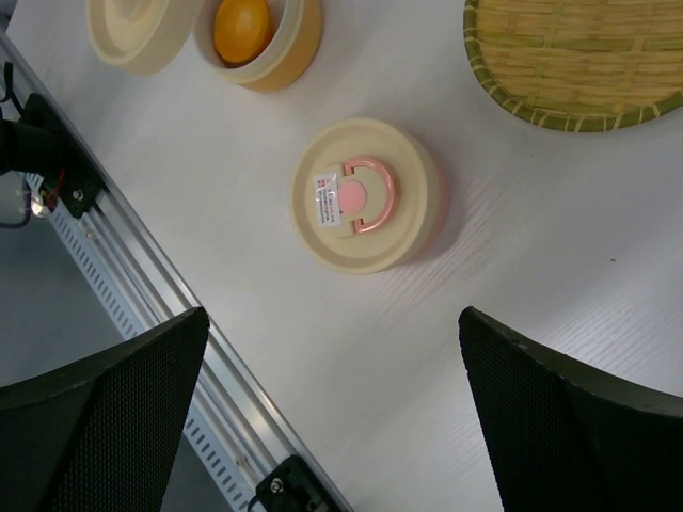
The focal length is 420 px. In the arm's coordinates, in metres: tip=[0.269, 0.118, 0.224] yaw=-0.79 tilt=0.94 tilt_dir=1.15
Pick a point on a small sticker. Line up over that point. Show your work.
Small sticker: pixel (326, 184)
Spot straight below the gripper: (449, 279)
Offset right in the picture ≈ -0.080 m
Offset up in the picture ≈ 0.074 m
Picture right, in the arm's axes = (cos(yaw), sin(yaw)) = (cos(-0.79), sin(-0.79)) = (0.704, -0.710)
Picture up, in the arm's axes = (-sin(yaw), cos(yaw)) = (0.710, 0.704)
Move = offset right × picture right + offset up × picture up = -0.080 × (0.704, -0.710) + 0.074 × (0.710, 0.704) = (-0.004, 0.109) m
New position = tip + move = (0.269, 0.118) + (-0.004, 0.109) = (0.265, 0.227) m
Length of the move = √((-0.004)² + 0.109²) = 0.109 m
Already lined up (within 0.02 m)? 0.109 ≥ 0.02, so no
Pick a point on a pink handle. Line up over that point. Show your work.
Pink handle: pixel (364, 160)
Spot straight below the gripper: (449, 279)
Offset right in the picture ≈ -0.048 m
Offset up in the picture ≈ 0.088 m
Picture right, in the arm's axes = (cos(yaw), sin(yaw)) = (cos(-0.79), sin(-0.79)) = (0.704, -0.710)
Picture up, in the arm's axes = (-sin(yaw), cos(yaw)) = (0.710, 0.704)
Move = offset right × picture right + offset up × picture up = -0.048 × (0.704, -0.710) + 0.088 × (0.710, 0.704) = (0.029, 0.096) m
New position = tip + move = (0.269, 0.118) + (0.029, 0.096) = (0.298, 0.214) m
Length of the move = √(0.029² + 0.096²) = 0.100 m
Already lined up (within 0.02 m)? 0.100 ≥ 0.02, so no
